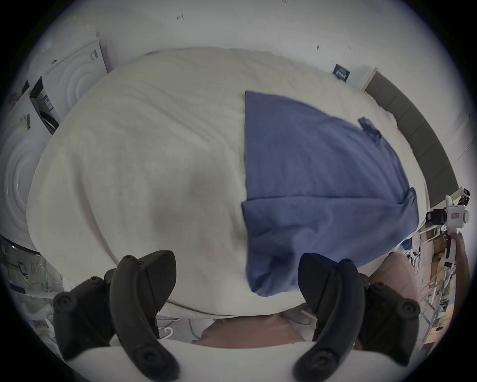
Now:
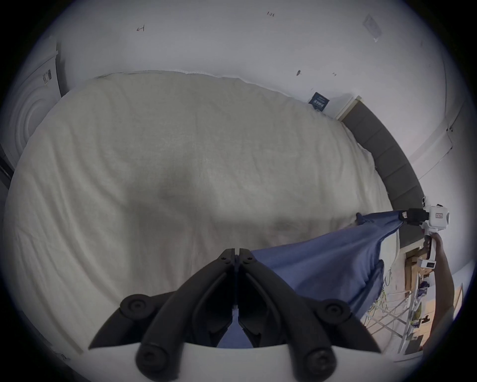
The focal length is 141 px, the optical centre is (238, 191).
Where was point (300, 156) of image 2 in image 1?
[323, 91]
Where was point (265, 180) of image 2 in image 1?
[298, 92]
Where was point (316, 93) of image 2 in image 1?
[337, 65]
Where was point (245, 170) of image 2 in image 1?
[283, 85]
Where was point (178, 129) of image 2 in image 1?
[235, 67]
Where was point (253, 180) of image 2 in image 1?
[290, 90]
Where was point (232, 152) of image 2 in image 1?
[273, 78]
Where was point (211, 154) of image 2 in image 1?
[260, 76]
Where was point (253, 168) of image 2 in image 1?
[289, 86]
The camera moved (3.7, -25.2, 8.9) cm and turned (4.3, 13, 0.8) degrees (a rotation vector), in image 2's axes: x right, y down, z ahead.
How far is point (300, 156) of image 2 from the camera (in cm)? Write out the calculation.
Same point in image 1: (323, 91)
Lens distortion: too large to triangulate
Estimated depth ~ 39.1 cm
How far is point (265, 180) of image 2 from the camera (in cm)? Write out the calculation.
Same point in image 1: (298, 92)
Lens distortion: too large to triangulate
Estimated depth ~ 29.7 cm
